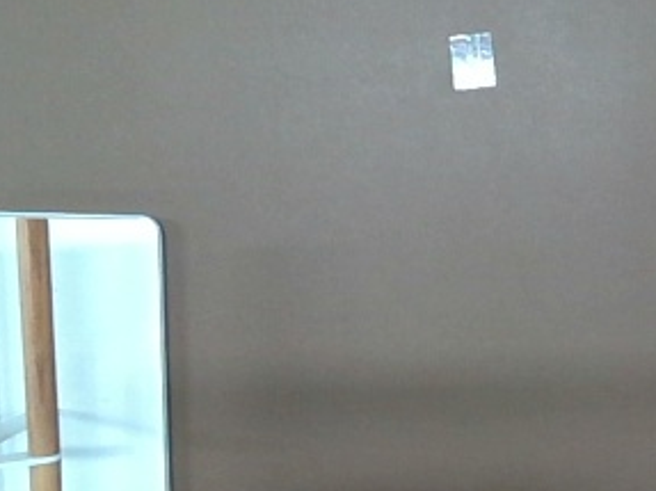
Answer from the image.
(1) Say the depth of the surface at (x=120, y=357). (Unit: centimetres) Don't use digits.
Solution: fifty-five centimetres
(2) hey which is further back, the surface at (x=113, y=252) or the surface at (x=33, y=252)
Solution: the surface at (x=113, y=252)
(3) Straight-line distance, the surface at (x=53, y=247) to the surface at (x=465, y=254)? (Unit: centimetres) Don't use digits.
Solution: twenty-four centimetres
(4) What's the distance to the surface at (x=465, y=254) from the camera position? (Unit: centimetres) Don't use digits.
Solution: fifty-two centimetres
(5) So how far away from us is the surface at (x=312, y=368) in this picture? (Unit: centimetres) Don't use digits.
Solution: fifty-four centimetres
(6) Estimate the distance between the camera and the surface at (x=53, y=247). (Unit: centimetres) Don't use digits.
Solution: fifty-six centimetres
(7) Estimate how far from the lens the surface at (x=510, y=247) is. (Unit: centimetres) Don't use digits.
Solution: fifty-two centimetres
